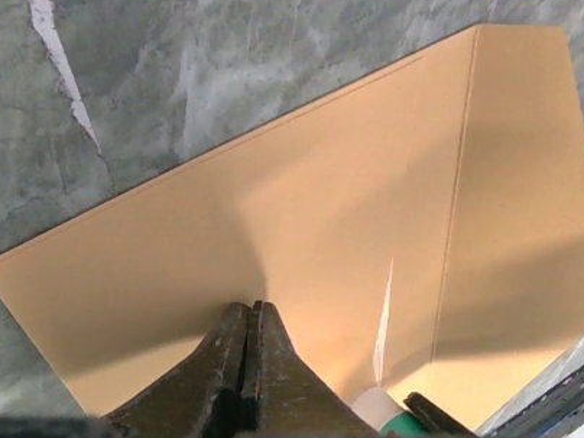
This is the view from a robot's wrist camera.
What distance separates the spot at pixel 52,68 from the camera, in millimetres?
=> 90 mm
Estimate the camera's range to the spot at pixel 156,15. (in millimetres)
=> 95 mm
Which sits further from the lens, the spot at pixel 434,359 or the spot at pixel 205,402?
=> The spot at pixel 434,359
Check: the spot at pixel 483,279 nearer than 300 mm to camera?
=> Yes
Tell me the distance from the viewpoint to the spot at pixel 482,311. (in millimetres)
=> 209 mm
Distance of the spot at pixel 484,318 from the lens, in millimetres?
=> 211 mm
